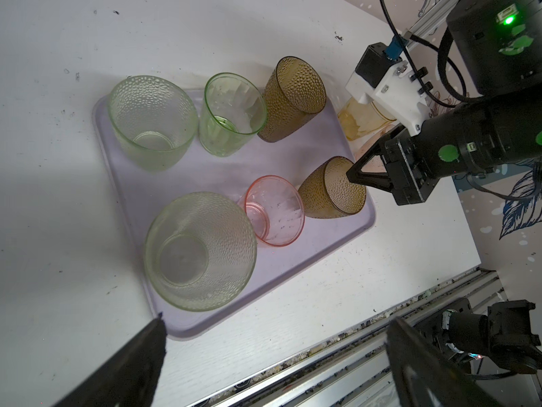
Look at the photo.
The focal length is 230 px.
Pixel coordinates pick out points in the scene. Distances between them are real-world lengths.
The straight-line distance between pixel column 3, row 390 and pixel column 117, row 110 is 226 mm.
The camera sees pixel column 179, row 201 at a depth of 167 mm.
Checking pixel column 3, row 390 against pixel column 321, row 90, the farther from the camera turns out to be pixel column 321, row 90.
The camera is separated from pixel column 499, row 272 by 610 mm.
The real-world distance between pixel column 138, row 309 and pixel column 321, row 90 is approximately 324 mm.
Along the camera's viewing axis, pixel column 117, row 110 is 207 mm out.
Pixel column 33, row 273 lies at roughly 207 mm from the camera.
